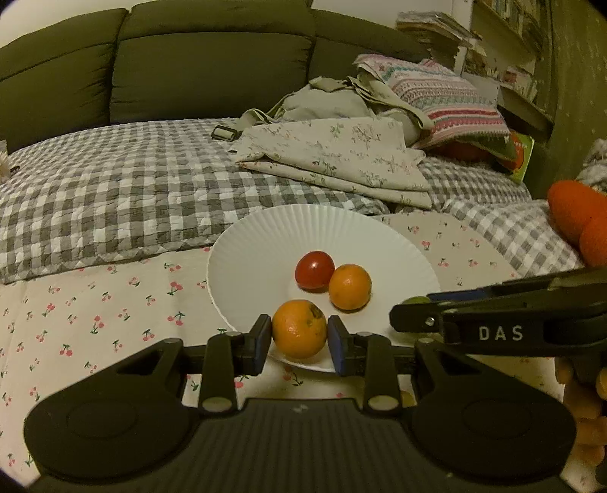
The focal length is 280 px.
In this image, the depth of the white ribbed plate at (262, 247) is roughly 28.4 cm.
The camera sees the grey checked quilt at (114, 190) at a depth of 27.8 cm.
Between the point at (417, 310) and the cherry-print cloth at (95, 303), the one lying at greater depth is the cherry-print cloth at (95, 303).
The image puts the orange at (300, 329) at a depth of 14.4 cm.
The distance from the camera to the red fruit at (314, 269) is 25.4 cm.
Given the point at (213, 190) and the point at (238, 307), the farther one from the lens is the point at (213, 190).
In this image, the depth of the point at (280, 258) is roughly 28.8 cm.
Between the point at (99, 197) and the point at (337, 332), the one lying at greater depth is the point at (99, 197).
